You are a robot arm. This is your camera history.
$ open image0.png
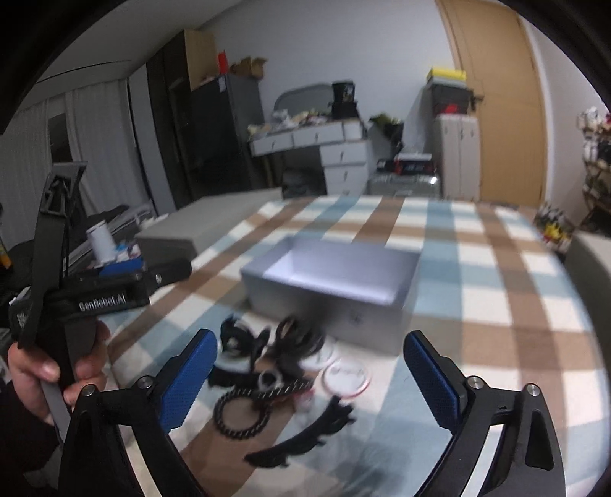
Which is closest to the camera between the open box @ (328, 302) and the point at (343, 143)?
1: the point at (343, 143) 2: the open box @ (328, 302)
2
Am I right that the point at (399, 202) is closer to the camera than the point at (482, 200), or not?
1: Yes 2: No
1
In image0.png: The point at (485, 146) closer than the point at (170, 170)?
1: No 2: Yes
2
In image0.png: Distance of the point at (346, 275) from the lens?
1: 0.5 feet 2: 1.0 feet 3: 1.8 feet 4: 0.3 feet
2
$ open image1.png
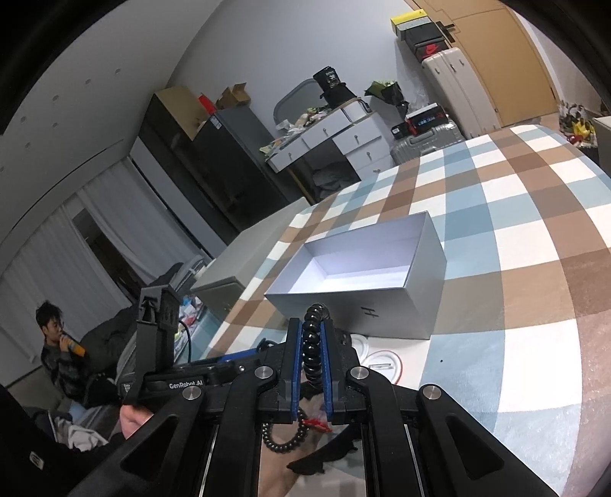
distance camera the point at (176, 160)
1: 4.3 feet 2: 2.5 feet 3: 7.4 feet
3
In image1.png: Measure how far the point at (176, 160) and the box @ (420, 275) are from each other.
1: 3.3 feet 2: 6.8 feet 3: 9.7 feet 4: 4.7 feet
3
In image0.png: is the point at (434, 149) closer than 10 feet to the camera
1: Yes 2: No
1
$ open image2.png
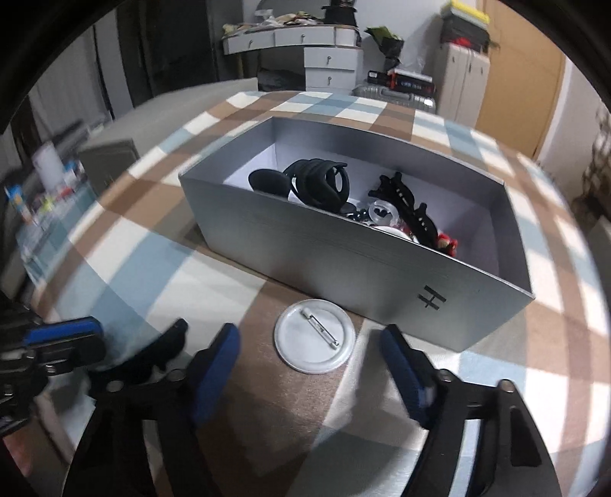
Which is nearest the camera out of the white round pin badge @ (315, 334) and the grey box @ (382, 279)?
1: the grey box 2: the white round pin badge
1
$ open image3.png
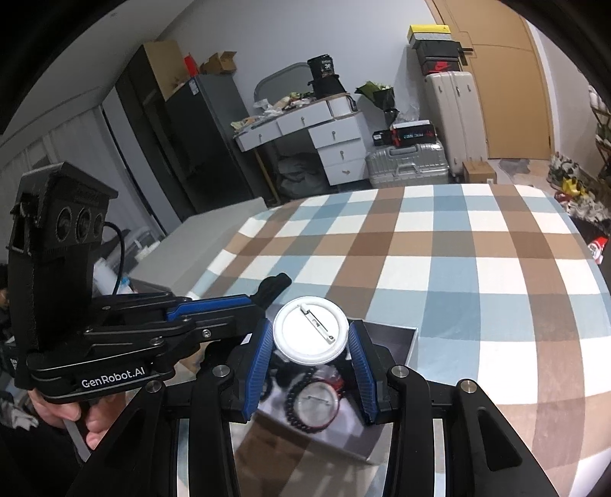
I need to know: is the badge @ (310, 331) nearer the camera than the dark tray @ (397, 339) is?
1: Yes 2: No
1
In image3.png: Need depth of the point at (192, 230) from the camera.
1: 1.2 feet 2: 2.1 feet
2
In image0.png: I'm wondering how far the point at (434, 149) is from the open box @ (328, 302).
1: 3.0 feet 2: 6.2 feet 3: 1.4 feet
2
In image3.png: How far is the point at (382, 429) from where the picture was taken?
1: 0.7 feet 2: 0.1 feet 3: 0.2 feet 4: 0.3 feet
4
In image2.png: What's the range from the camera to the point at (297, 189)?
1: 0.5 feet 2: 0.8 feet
1
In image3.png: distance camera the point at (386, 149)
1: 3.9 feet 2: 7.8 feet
1
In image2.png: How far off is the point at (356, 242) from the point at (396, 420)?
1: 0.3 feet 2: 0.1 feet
1
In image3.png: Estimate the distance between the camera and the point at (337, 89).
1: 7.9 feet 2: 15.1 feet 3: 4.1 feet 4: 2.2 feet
3
